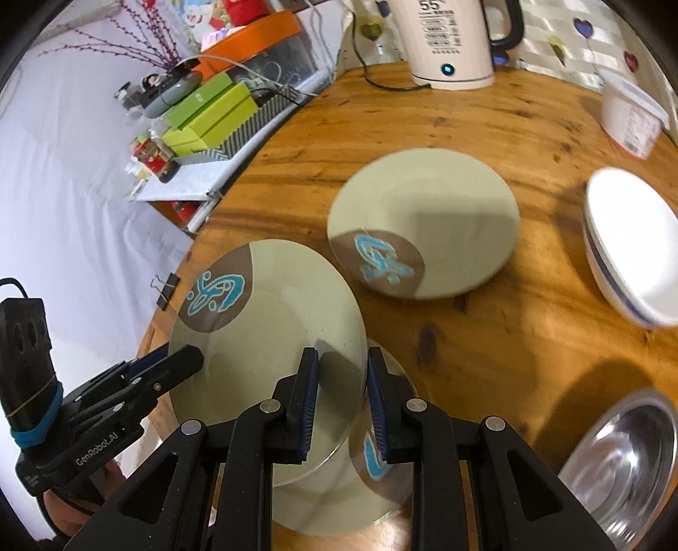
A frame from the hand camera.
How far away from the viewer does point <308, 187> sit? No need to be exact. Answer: approx. 27 cm
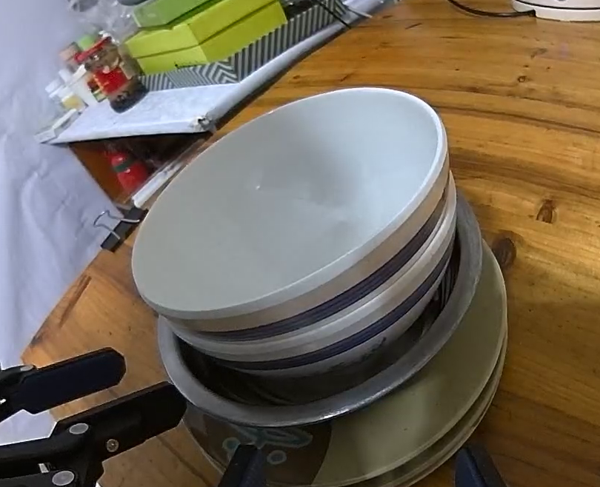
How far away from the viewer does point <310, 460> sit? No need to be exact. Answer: approx. 14 cm
